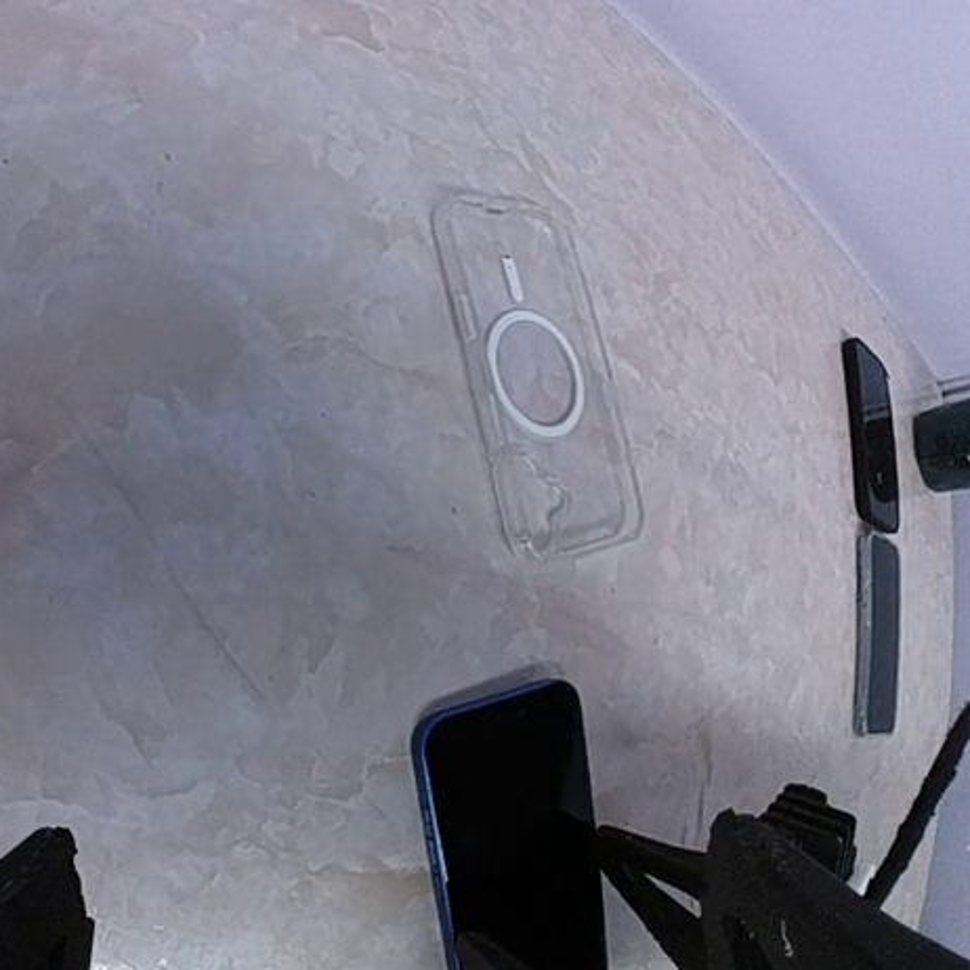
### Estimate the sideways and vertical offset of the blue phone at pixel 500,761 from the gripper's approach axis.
The gripper should go 0.041 m right and 0.107 m down.

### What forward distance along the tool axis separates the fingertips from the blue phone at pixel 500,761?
Still 0.125 m.

